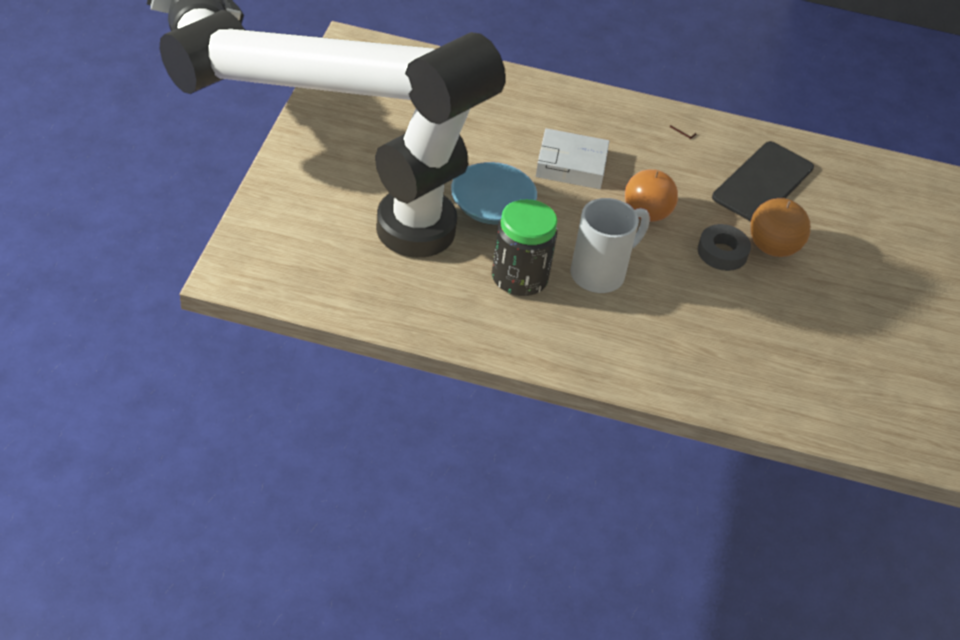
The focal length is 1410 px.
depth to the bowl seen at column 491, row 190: 183 cm
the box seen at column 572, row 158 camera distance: 186 cm
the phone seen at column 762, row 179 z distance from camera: 189 cm
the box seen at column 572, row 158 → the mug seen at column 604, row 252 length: 22 cm
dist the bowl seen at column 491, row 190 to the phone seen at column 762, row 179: 37 cm
